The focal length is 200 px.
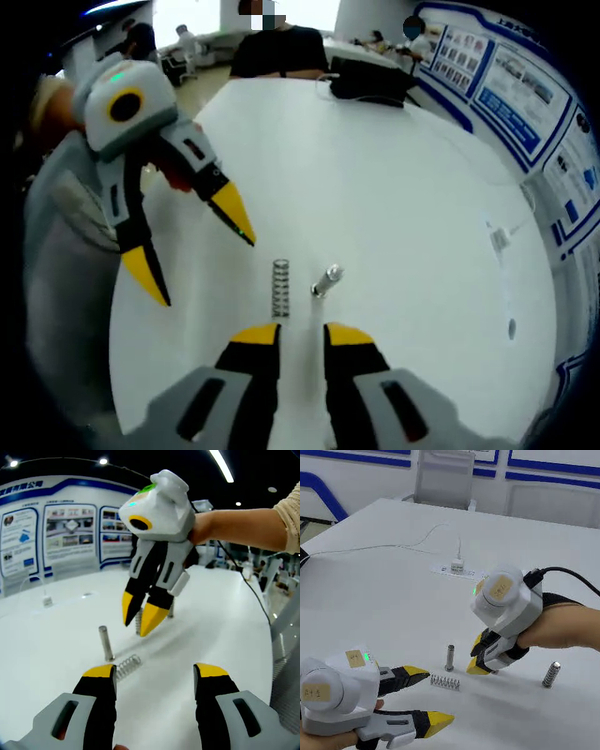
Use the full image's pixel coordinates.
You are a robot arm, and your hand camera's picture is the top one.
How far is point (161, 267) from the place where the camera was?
168 mm

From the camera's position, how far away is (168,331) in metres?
0.138

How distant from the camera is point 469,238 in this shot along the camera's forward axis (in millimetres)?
236

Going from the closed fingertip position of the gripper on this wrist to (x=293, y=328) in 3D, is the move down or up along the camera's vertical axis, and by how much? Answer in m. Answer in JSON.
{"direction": "down", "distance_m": 0.024}

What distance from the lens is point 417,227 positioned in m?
0.230

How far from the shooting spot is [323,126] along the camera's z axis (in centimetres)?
32.1

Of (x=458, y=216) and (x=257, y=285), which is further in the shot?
(x=458, y=216)

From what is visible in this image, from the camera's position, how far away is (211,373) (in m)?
0.048

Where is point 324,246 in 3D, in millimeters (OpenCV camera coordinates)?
(22, 15, 203)

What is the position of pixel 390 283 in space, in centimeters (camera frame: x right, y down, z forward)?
(9.2, 5.5, 18.9)

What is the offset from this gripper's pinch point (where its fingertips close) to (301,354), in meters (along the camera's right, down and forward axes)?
(-0.006, 0.046, 0.022)

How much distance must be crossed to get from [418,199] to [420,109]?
1.634ft

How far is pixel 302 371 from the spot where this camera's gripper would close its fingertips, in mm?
62

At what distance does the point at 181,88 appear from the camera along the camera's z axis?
6.884 ft

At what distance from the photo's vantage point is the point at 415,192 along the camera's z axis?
264 millimetres

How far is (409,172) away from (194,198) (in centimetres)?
32.8

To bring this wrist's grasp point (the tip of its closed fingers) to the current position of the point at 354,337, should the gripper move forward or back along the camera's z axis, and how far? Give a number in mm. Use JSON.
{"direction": "back", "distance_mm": 45}

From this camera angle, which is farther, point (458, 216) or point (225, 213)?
point (458, 216)

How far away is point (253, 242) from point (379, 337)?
147mm

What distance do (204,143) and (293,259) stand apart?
0.435 ft

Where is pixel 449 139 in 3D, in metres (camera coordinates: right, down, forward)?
(0.429, -0.271, 0.414)

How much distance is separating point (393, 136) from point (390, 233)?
9.67 inches

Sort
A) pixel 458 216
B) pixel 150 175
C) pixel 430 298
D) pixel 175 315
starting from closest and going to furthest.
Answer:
pixel 175 315
pixel 430 298
pixel 150 175
pixel 458 216

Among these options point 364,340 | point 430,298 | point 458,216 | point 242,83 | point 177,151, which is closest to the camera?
point 364,340

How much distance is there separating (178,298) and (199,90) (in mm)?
3120

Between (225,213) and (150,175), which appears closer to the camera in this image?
(225,213)

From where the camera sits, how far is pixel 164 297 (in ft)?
0.348
